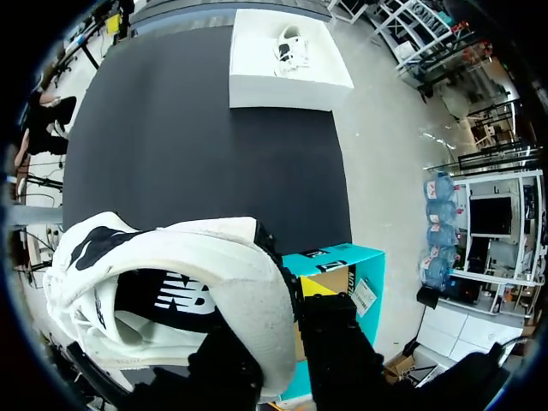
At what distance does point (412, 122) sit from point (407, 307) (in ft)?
8.09

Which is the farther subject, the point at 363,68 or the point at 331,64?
the point at 363,68

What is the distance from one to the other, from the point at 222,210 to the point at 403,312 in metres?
2.45

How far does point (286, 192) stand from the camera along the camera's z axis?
450mm

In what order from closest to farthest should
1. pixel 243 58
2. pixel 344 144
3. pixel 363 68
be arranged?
pixel 243 58 < pixel 344 144 < pixel 363 68

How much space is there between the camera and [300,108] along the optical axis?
1.524ft

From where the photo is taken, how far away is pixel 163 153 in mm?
362

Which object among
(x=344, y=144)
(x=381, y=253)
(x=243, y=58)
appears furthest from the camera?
(x=344, y=144)

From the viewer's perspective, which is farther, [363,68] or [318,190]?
[363,68]

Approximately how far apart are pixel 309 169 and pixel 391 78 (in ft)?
8.73

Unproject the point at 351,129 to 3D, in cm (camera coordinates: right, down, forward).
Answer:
(58.9, -73.8, 144.8)

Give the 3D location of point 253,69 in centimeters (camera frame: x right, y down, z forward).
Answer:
(-10.5, -43.8, 42.6)

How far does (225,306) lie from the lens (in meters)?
0.06

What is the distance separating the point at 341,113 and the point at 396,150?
74.9 cm

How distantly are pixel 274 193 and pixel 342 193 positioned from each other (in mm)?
199

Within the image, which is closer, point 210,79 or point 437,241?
point 210,79

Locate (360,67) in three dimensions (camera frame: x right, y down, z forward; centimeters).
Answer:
(91.0, -178.4, 156.6)

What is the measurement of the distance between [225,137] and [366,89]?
1953mm

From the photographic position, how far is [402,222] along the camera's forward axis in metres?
1.60

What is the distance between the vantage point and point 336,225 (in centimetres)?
48.9

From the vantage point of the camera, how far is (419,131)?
182.9cm

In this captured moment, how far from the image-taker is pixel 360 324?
416 millimetres

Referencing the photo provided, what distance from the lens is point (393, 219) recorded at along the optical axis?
1.56m
